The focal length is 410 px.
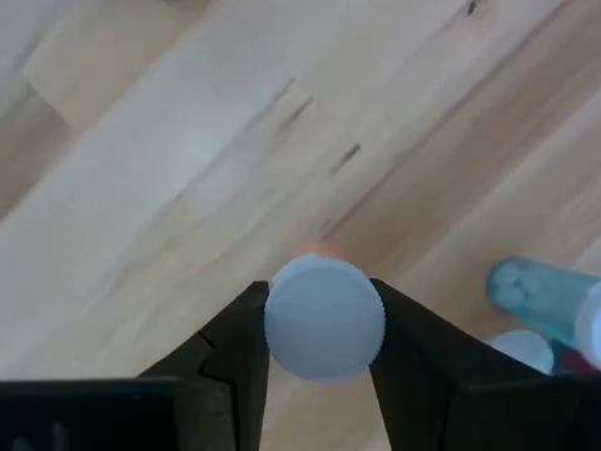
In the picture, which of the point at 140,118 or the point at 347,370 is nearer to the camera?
the point at 347,370

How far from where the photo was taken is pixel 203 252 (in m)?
0.165

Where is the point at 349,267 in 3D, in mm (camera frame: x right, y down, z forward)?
(10, 9, 85)

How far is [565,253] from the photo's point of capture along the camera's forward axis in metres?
0.170

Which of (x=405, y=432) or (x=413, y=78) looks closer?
(x=405, y=432)

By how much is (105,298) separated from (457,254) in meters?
0.147

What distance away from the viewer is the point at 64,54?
15.8cm

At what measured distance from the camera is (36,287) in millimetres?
164

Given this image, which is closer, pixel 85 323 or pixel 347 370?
pixel 347 370

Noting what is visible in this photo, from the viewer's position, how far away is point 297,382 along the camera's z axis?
0.557 ft

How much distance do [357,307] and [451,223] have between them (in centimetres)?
9.9

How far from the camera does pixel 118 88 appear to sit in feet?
0.524

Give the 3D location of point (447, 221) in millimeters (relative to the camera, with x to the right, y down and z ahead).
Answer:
(59, -2, 168)

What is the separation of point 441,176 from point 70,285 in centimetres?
16.0

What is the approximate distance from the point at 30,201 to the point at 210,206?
0.076 meters

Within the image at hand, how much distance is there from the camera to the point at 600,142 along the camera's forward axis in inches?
6.60

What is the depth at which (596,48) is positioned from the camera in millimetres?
165
